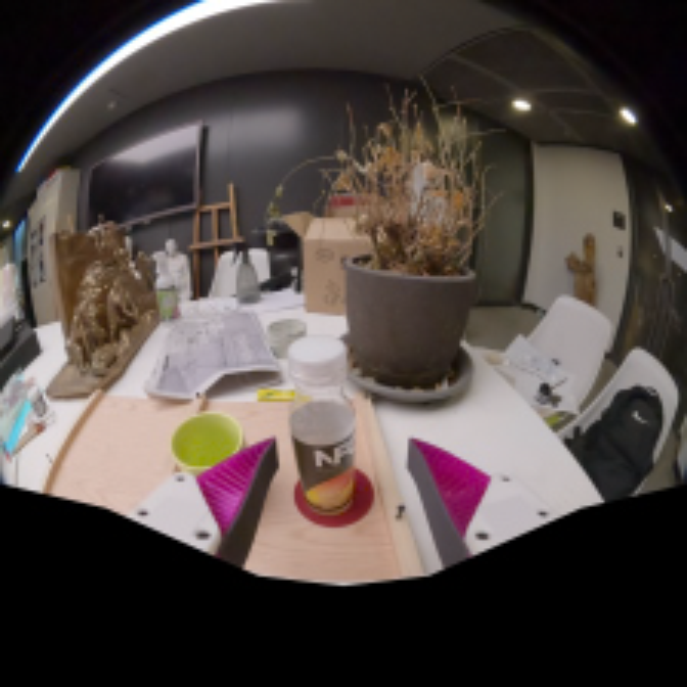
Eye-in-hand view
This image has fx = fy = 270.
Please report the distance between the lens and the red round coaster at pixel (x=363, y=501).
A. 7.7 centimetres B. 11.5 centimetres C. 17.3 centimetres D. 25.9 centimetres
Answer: D. 25.9 centimetres
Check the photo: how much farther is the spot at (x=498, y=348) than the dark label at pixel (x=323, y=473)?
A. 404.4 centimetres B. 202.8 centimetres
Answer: B. 202.8 centimetres
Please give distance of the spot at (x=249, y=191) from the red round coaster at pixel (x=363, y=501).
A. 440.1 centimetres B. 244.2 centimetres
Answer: B. 244.2 centimetres
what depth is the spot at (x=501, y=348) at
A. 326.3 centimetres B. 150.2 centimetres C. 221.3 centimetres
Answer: C. 221.3 centimetres
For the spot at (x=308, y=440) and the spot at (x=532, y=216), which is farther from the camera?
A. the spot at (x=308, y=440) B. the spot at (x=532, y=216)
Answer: B. the spot at (x=532, y=216)
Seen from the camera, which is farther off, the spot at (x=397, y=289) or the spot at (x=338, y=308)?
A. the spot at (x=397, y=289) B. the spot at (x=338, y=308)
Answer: B. the spot at (x=338, y=308)
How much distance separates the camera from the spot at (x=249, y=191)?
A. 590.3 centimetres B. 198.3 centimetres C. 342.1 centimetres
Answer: B. 198.3 centimetres
